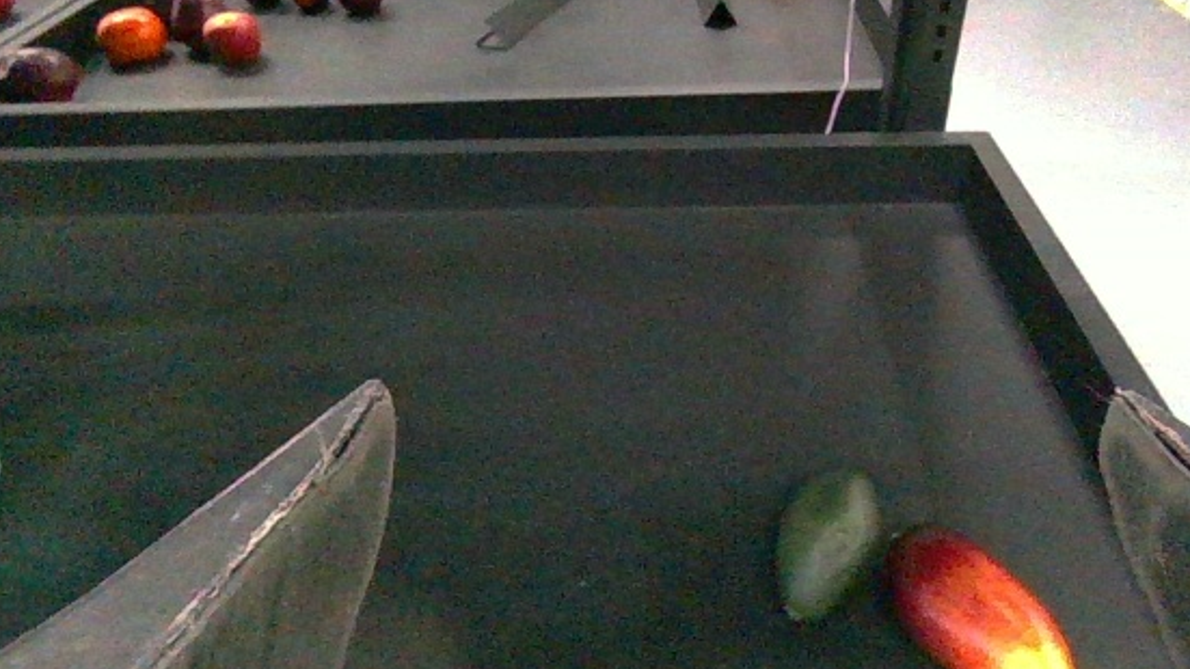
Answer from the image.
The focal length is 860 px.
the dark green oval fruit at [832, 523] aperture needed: 61 mm
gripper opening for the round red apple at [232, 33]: 76 mm
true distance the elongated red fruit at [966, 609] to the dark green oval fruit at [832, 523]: 86 mm
